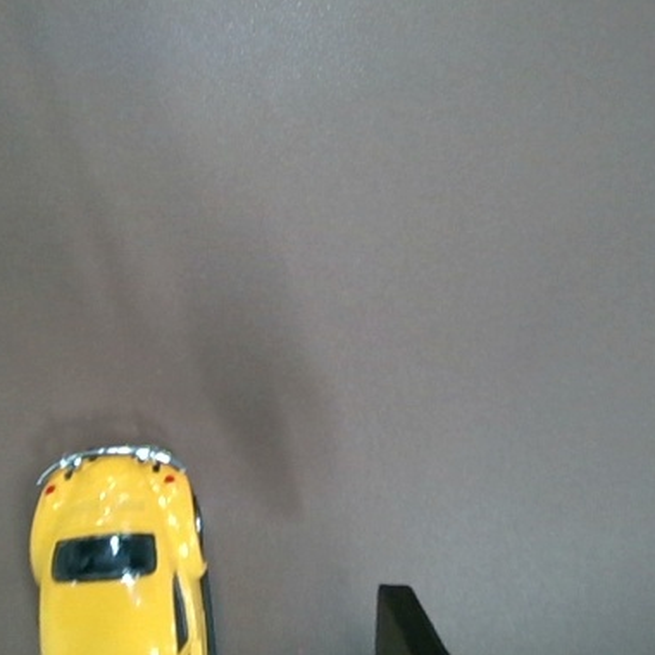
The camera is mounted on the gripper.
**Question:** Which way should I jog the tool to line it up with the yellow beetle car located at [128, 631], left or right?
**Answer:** left

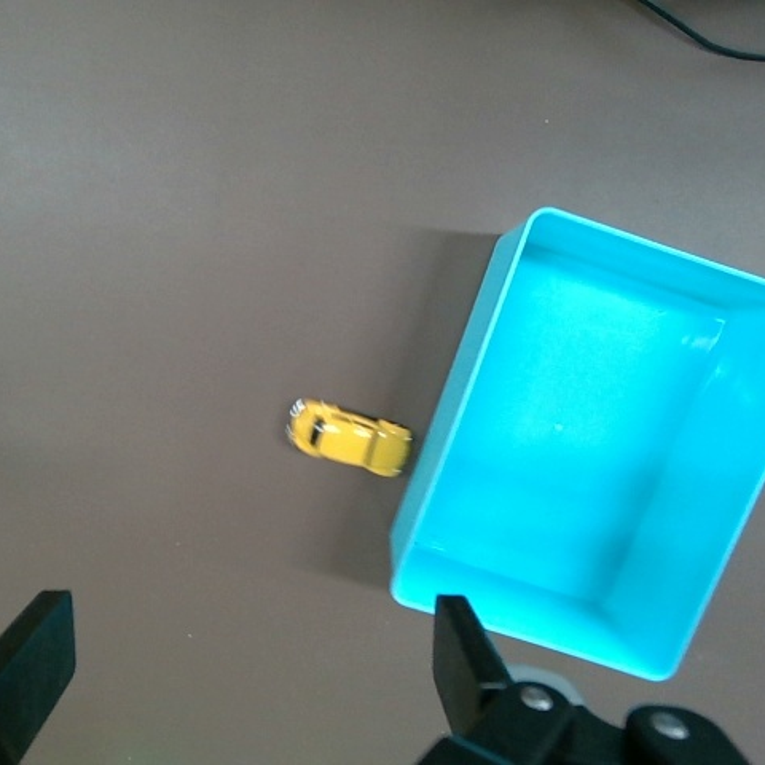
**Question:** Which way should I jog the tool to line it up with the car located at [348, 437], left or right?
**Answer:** right

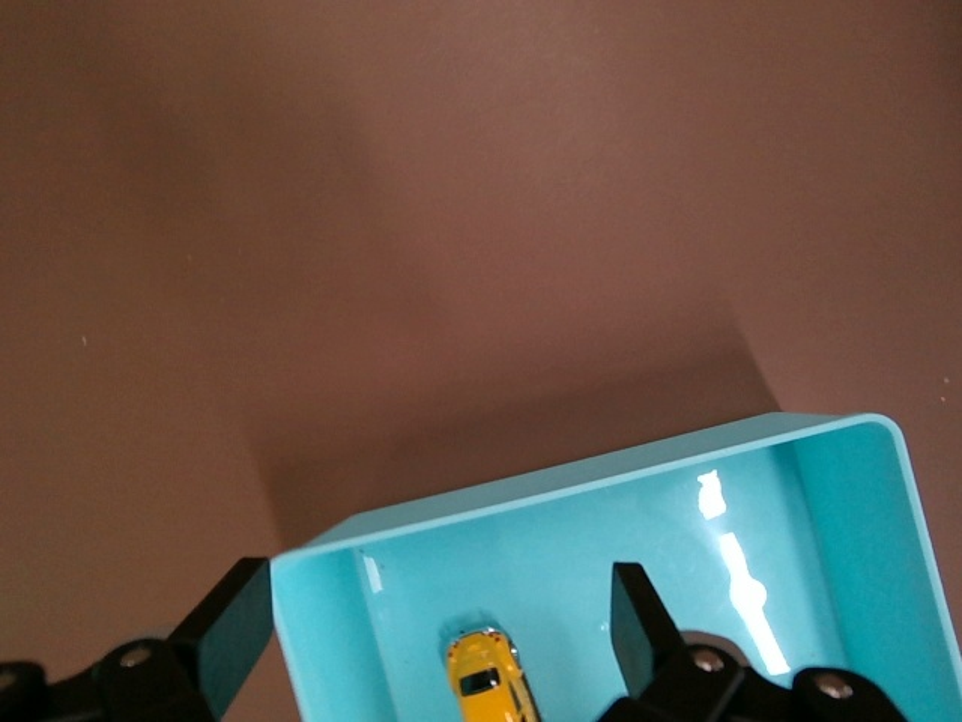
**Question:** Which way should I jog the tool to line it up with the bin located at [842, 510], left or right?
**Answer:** right

